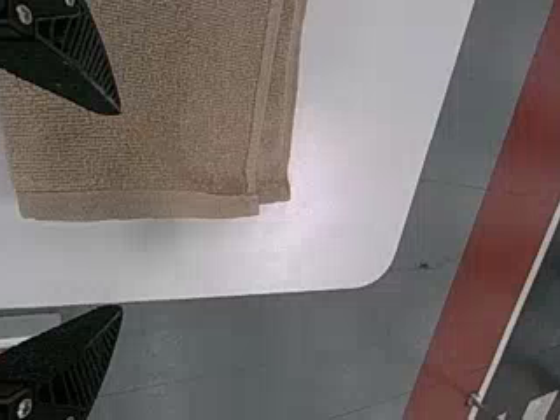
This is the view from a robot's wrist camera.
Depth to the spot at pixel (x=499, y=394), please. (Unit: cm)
291.5 cm
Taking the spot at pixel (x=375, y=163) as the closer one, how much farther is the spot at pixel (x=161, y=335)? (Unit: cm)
88.6 cm
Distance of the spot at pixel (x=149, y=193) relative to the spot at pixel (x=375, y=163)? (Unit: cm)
19.9 cm
